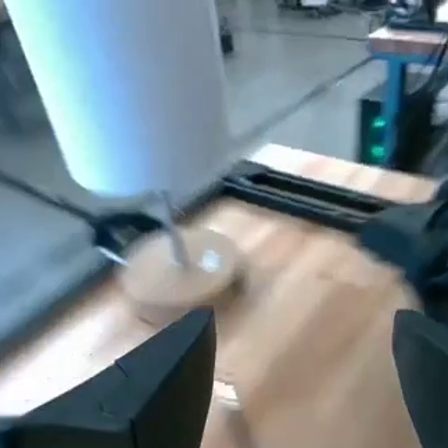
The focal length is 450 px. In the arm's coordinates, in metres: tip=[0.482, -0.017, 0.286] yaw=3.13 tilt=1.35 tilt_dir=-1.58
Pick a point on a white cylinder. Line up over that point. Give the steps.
White cylinder: at (125, 57)
Where the gripper would land: below the image
Error right in the image ≈ -0.115 m
Error up in the image ≈ 0.259 m
Image right, in the arm's axes = (cos(yaw), sin(yaw)) = (cos(3.13), sin(3.13)) = (-1.000, 0.012)
Image up, in the arm's axes = (-sin(yaw), cos(yaw)) = (-0.012, -1.000)
Move = error right · image right + error up · image up = -0.115 · (-1.000, 0.012) + 0.259 · (-0.012, -1.000) = (0.112, -0.260) m
Target = tip + move = (0.482, -0.017) + (0.112, -0.260) = (0.594, -0.277) m
Length of the move = √(0.112² + (-0.260)²) = 0.283 m
Lined up before the move (within 0.02 m)? 0.283 ≥ 0.02, so no
